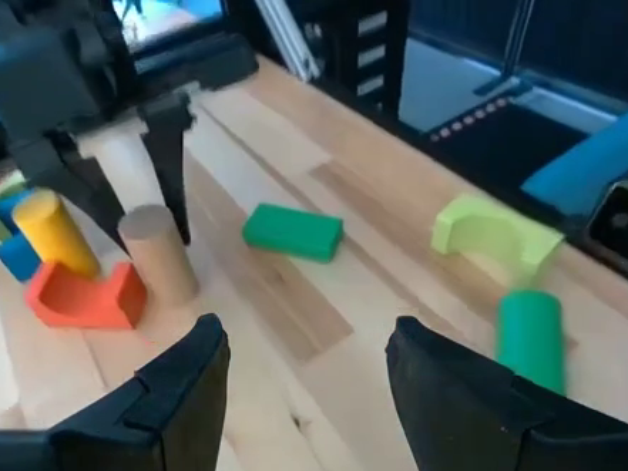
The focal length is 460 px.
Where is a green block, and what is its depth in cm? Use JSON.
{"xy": [302, 234], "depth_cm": 29.2}
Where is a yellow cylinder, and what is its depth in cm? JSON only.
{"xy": [46, 222], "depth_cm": 26.7}
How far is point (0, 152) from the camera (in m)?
0.250
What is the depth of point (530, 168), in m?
1.522
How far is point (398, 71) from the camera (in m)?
0.640
